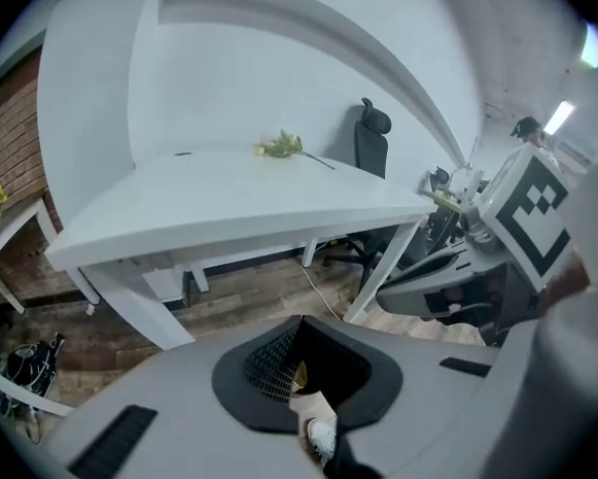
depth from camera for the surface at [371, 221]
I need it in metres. It's about 0.313 m away.
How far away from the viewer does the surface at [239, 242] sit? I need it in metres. It's roughly 0.189 m from the lens.
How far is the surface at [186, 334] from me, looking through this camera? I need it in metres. 0.304 m, roughly.
